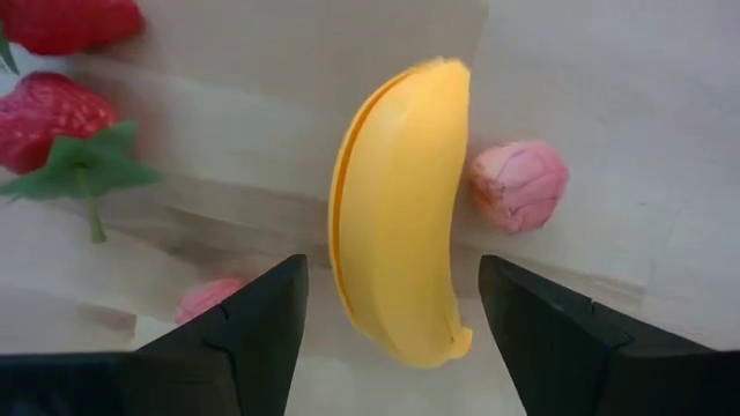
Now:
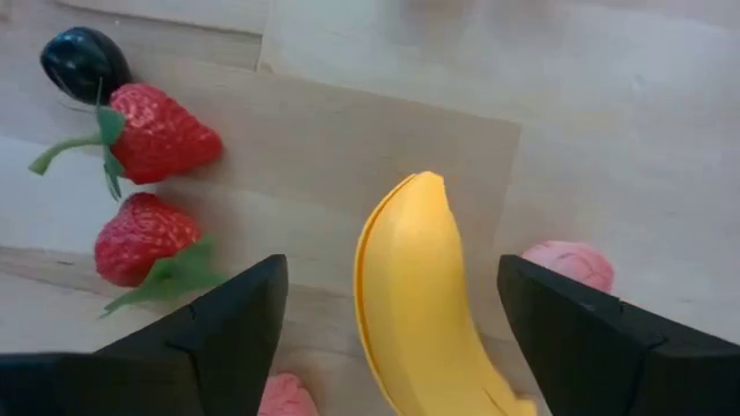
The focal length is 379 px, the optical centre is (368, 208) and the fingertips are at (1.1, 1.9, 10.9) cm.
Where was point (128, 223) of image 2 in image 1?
[22, 97]
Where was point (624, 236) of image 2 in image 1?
[582, 135]
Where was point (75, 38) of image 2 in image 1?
out of view
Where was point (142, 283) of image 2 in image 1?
[44, 166]
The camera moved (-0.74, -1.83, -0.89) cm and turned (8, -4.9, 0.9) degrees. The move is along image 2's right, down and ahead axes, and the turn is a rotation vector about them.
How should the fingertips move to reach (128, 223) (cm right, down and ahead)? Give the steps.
Match in image 1: (22, 97)
Lens distortion: small
Without the rotation = (22, 97) rotated by (-8, 4.9, -0.9) degrees = (84, 163)
Disparity in y = 163 - 223 = -60 px
Pixels from centre = 163 - 208 = -45 px
Depth = (focal length * move down - pixels from centre * move ahead) / disparity = (379 * (-1.83) - (-45) * (-0.89)) / (-60) = (-693.57 - 40.05) / (-60) = -733.62 / (-60) = 12.2 cm
Right of the camera = (x - centre x) * depth / focal length = (128 - 368) * 12.2 / 379 = -7.7 cm
Down from the camera = (y - centre y) * depth / focal length = (223 - 208) * 12.2 / 379 = 0.5 cm
Offset = (right, down, depth) - fingertips = (-7.7, 0.5, 12.2) - (1.1, 1.9, 10.9) = (-8.8, -1.4, 1.3) cm
Between the fingers? no
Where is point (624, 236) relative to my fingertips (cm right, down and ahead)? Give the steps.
Match in image 1: (582, 135)
Lens distortion: small
Without the rotation = (582, 135) rotated by (-8, 4.9, -0.9) degrees = (622, 183)
Disparity in y = 183 - 236 = -53 px
Pixels from centre = 183 - 208 = -25 px
Depth = (focal length * move down - pixels from centre * move ahead) / disparity = (379 * (-1.83) - (-25) * (-0.89)) / (-53) = (-693.57 - 22.25) / (-53) = -715.82 / (-53) = 13.5 cm
Right of the camera: about 9.3 cm
Down from the camera: about 1.0 cm
Offset = (right, down, depth) - fingertips = (9.3, 1.0, 13.5) - (1.1, 1.9, 10.9) = (8.2, -0.9, 2.6) cm
Between the fingers? no
